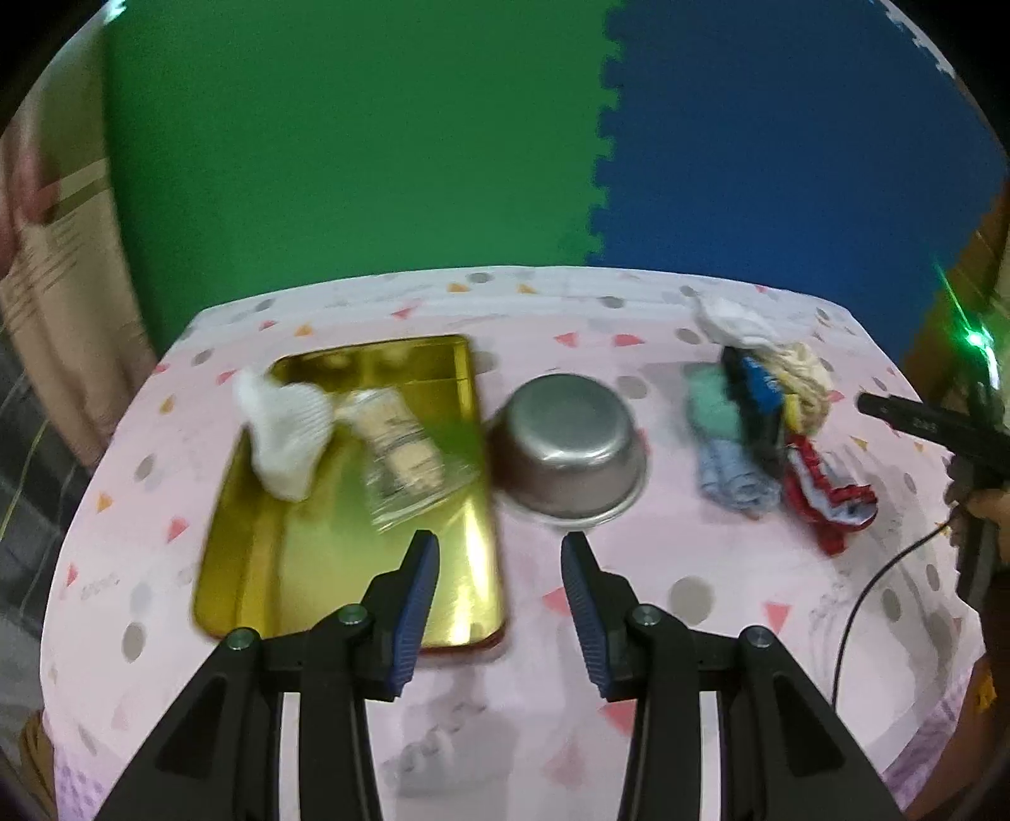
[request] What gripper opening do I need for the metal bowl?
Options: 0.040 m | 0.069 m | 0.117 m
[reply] 0.117 m
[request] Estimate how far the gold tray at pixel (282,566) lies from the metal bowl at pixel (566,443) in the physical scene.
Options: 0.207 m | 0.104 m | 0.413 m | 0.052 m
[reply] 0.207 m
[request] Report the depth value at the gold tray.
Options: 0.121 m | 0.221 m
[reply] 0.221 m
